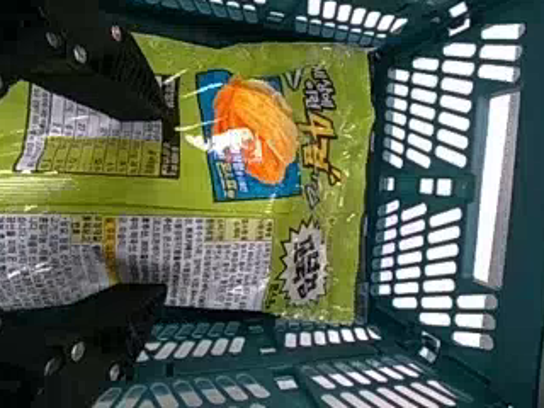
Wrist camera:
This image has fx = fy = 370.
**Question:** Say how much deeper the surface at (235, 22) sits than the surface at (488, 383). Use centimeters. Say it as you would aloud.
**Answer:** Seven centimetres

**Question:** Given the surface at (441, 141) and the surface at (396, 240), return the one closer to the camera.
**Answer:** The surface at (441, 141)

**Question:** Length of the straight line joining the surface at (272, 126) and the surface at (441, 141), in centimeters? Say it as you would aloud.
**Answer:** Nine centimetres

**Question:** How far does the surface at (204, 39) lie from the point of view of this shot, in centimeters? Say it as you would aloud.
**Answer:** Twenty-three centimetres

**Question:** From where this photo was taken, how far away is the surface at (447, 70), in centimeters? Say it as you would aloud.
**Answer:** Nineteen centimetres

